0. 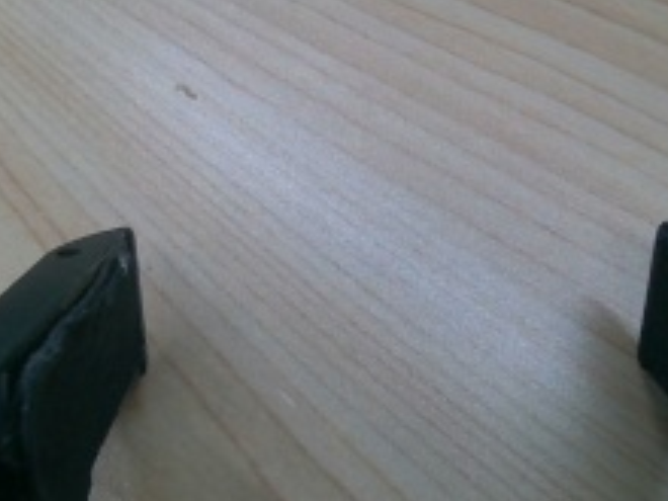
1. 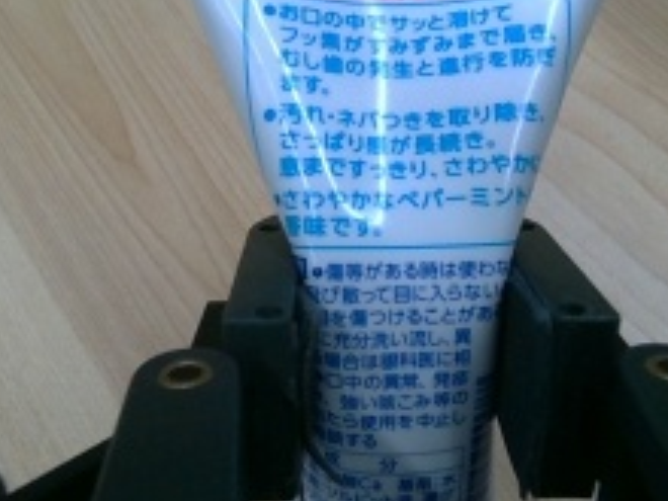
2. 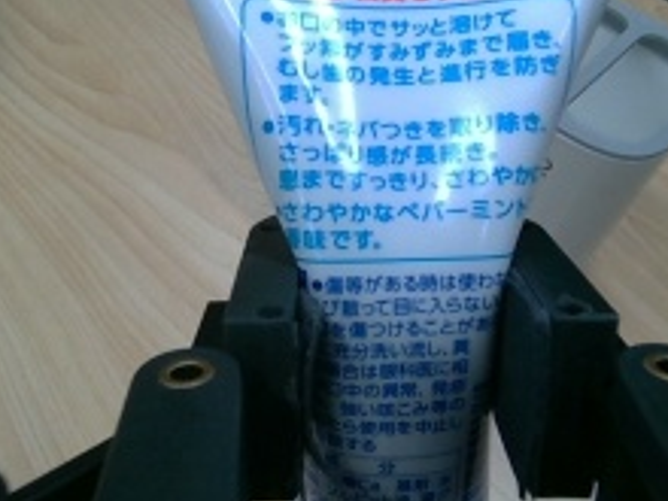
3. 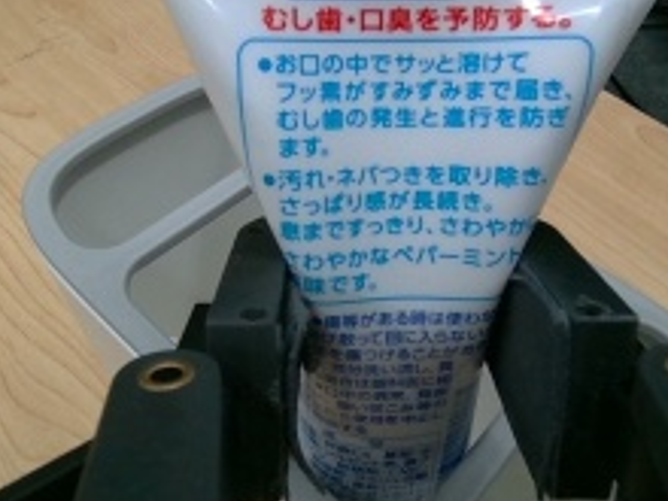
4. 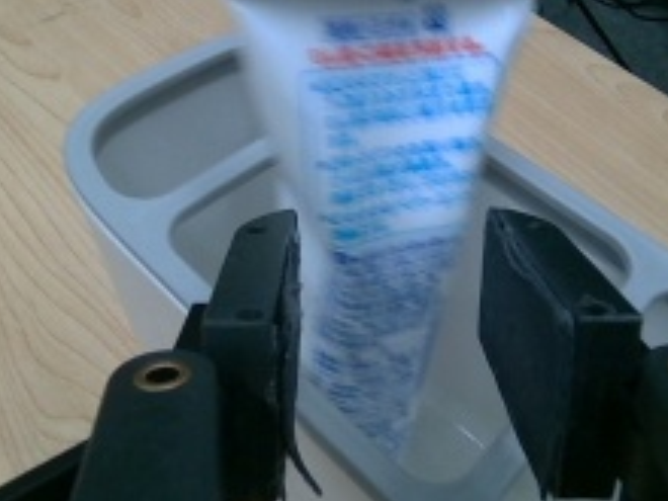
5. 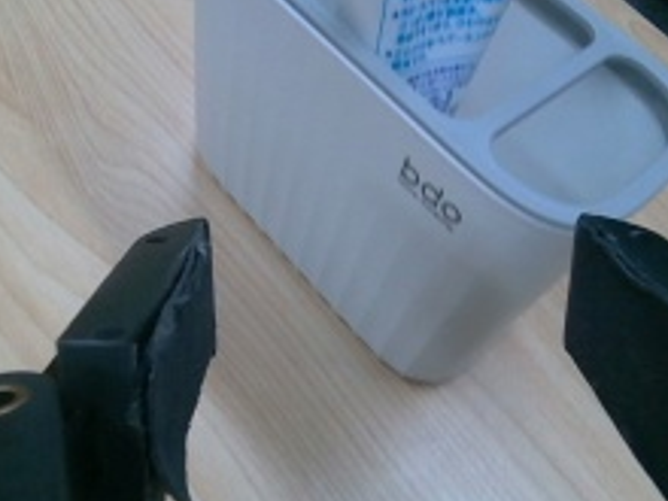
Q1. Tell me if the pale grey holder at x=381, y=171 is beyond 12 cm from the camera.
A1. yes

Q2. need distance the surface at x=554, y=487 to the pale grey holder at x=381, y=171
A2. Just about 13.4 cm.

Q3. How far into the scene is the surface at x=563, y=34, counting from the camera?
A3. Estimated at 19.7 cm.

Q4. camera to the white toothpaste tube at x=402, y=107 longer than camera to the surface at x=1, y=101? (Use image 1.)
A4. no

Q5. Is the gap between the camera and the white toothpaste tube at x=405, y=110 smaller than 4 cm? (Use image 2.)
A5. no

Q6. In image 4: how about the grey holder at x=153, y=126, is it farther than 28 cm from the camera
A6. no

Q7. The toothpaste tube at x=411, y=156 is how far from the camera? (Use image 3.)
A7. It's roughly 7.4 cm from the lens.

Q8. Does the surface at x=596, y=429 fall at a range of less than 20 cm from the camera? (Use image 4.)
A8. yes

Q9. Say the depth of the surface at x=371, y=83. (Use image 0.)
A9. Depth: 12.8 cm.

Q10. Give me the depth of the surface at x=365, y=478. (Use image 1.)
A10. Close to 8.7 cm.

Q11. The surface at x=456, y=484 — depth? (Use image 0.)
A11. Close to 9.7 cm.

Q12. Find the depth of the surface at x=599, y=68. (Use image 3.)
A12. Maybe 7.0 cm.

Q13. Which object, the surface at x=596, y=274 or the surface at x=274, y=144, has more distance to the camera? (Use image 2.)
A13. I think the surface at x=596, y=274.

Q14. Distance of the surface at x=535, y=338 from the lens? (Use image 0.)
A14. Looks like 10.6 cm.

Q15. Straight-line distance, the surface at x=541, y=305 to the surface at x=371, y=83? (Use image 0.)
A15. Looks like 5.3 cm.

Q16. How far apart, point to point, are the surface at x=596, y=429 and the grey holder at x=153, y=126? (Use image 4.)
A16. About 12.5 cm.

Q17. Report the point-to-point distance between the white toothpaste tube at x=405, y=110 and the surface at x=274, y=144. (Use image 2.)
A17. Roughly 1.6 cm in a straight line.

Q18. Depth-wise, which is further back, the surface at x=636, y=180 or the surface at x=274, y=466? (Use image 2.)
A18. The surface at x=636, y=180 is more distant.

